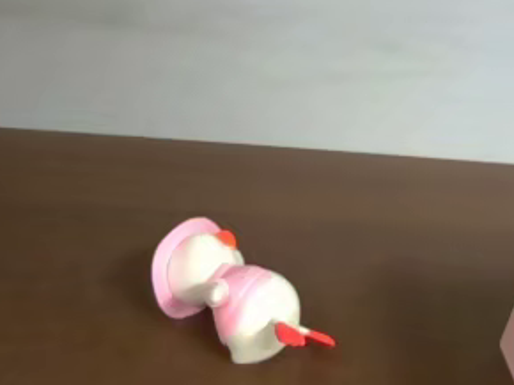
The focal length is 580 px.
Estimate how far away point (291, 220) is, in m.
0.489
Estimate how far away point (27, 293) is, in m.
0.384
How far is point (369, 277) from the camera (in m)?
0.429
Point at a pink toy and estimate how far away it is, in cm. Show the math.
Pixel: (204, 275)
Endpoints: (162, 243), (284, 345)
Apparent span = sqrt((284 - 162)^2 + (345 - 243)^2) = 159 px
True span ≈ 10.0 cm
Distance = focal length * true span / apparent span = 580 * 10.0 / 159 = 36.5 cm
